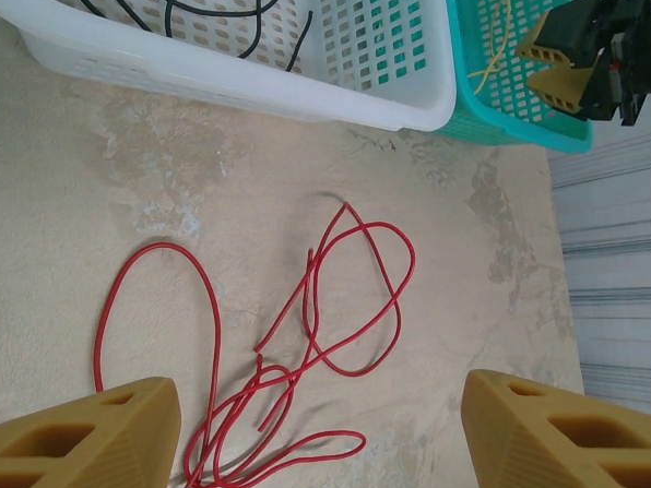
the white basket @ (383, 43) distance to camera (cm) = 30
point (20, 64) depth estimate (cm) = 21
camera proximity the tabletop @ (99, 174) vs point (539, 436) = point (539, 436)
more distant of point (6, 125) / point (537, 463) = point (6, 125)
line length the white basket @ (383, 43) to the tabletop @ (99, 174) (cm) = 21
point (246, 31) depth (from camera) (cm) = 30
point (380, 272) depth from viewpoint (cm) = 37
sensor-to-point (371, 118) distance (cm) = 22
